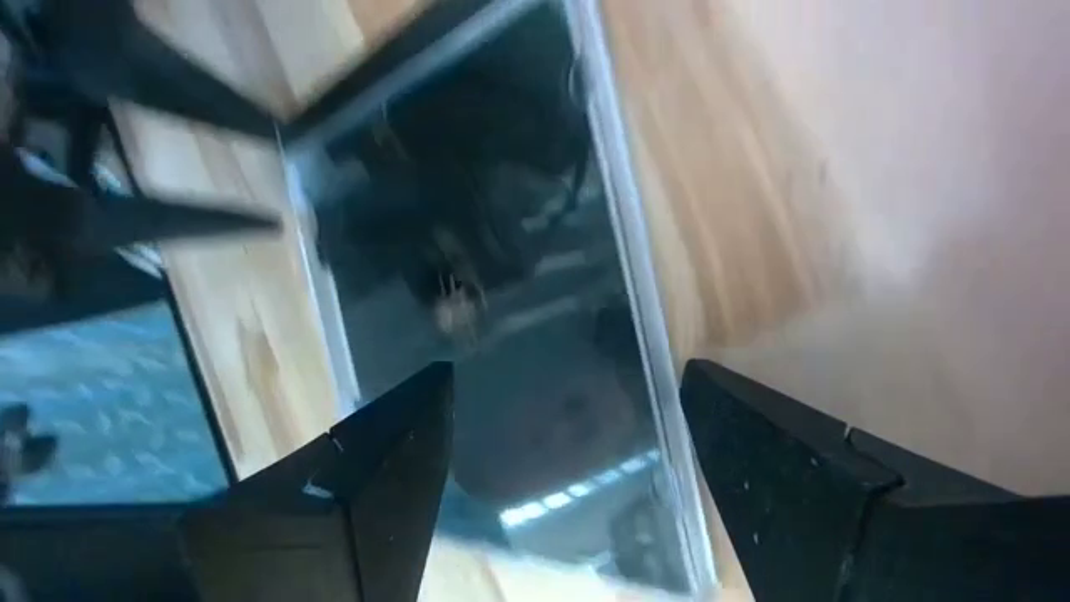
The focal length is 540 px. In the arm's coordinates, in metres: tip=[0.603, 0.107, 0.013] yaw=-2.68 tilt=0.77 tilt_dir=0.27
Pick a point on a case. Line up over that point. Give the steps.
Case: pixel (485, 318)
Where the gripper would land: (611, 383)
Offset right in the image ≈ -0.037 m
Offset up in the image ≈ 0.008 m
Image right, in the arm's axes = (cos(yaw), sin(yaw)) = (cos(-2.68), sin(-2.68)) = (-0.895, -0.445)
Image up, in the arm's axes = (-sin(yaw), cos(yaw)) = (0.445, -0.895)
Move = offset right · image right + offset up · image up = -0.037 · (-0.895, -0.445) + 0.008 · (0.445, -0.895) = (0.037, 0.009) m
Goal = tip + move = (0.603, 0.107) + (0.037, 0.009) = (0.640, 0.116) m
Length of the move = √(0.037² + 0.009²) = 0.038 m
Lined up already (within 0.02 m)? 0.038 ≥ 0.02, so no
